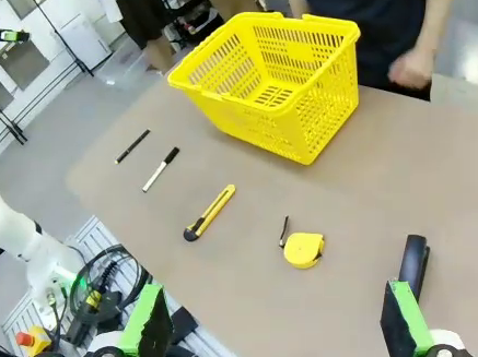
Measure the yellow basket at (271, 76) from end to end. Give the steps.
True size ~ 32.0 cm
Edge pixels: (228, 134), (322, 17)
Size in the image = sqrt((322 - 228)**2 + (134 - 17)**2) = 150 px
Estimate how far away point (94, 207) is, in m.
0.949
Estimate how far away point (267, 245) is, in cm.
69.0
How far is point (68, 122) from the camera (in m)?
3.474
